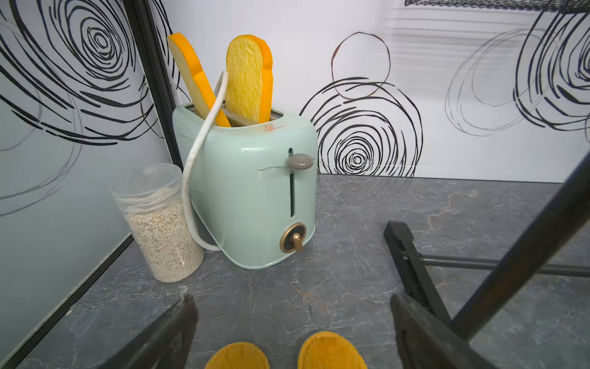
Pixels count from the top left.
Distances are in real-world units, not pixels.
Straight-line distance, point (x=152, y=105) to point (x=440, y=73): 604 millimetres.
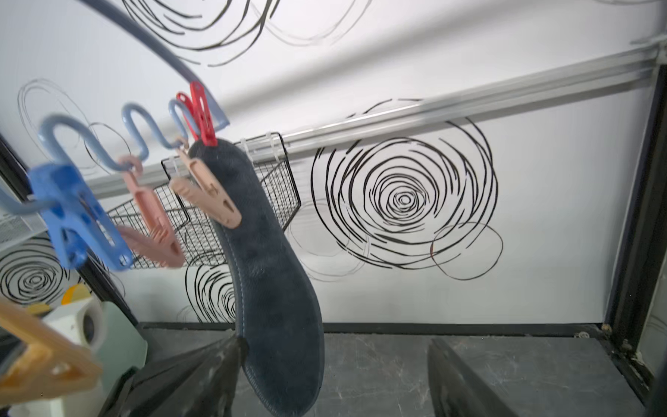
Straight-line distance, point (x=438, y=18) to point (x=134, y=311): 1046 millimetres.
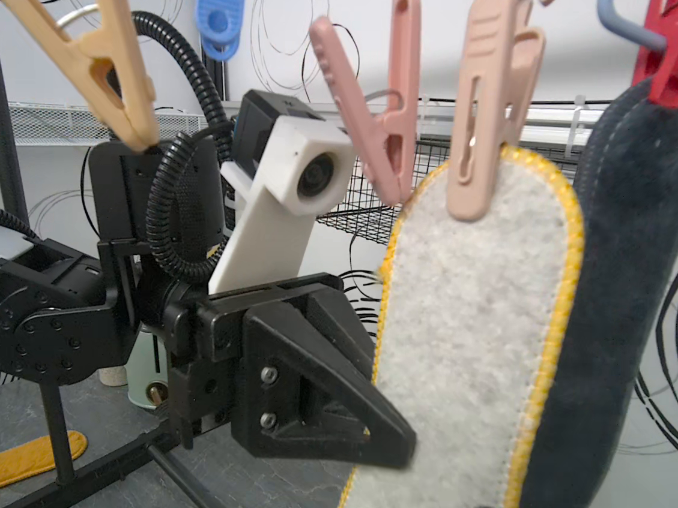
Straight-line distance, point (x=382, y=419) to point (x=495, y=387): 40 millimetres.
